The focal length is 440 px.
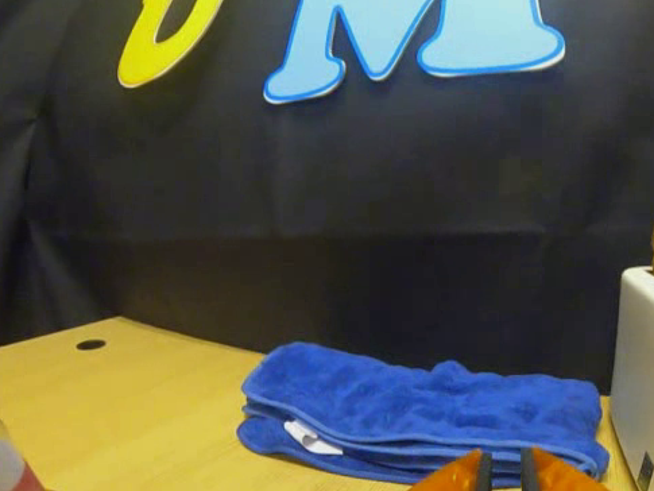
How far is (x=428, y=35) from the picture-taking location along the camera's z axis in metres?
0.413

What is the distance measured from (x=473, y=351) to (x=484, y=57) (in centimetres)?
35.0

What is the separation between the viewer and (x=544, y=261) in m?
0.375

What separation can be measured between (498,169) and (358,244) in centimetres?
17.4

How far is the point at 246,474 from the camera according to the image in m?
0.300

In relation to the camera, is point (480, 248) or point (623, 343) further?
point (480, 248)

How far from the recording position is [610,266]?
1.125 ft

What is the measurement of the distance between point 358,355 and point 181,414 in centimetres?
22.2

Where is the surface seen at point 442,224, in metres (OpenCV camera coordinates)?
(0.115, -0.024, 0.421)

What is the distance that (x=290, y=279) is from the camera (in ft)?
1.715

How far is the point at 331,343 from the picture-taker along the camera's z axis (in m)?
0.509

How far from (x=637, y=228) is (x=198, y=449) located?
47.1cm

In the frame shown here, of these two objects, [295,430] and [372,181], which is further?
[372,181]

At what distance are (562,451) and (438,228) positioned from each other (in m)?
0.268

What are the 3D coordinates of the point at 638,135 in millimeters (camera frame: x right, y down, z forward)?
(284, -128, 320)

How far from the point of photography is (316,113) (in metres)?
0.487

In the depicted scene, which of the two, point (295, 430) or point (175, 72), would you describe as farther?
point (175, 72)

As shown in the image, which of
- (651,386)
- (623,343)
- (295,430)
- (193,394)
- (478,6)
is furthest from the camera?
(193,394)

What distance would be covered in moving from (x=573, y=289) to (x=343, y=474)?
287mm

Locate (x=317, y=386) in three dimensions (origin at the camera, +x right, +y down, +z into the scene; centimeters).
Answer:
(-1.6, 15.0, 39.9)

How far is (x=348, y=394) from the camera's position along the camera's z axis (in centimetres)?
38.3

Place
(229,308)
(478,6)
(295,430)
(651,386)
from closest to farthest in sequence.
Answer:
1. (651,386)
2. (295,430)
3. (478,6)
4. (229,308)

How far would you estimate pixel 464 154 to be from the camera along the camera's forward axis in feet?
1.325
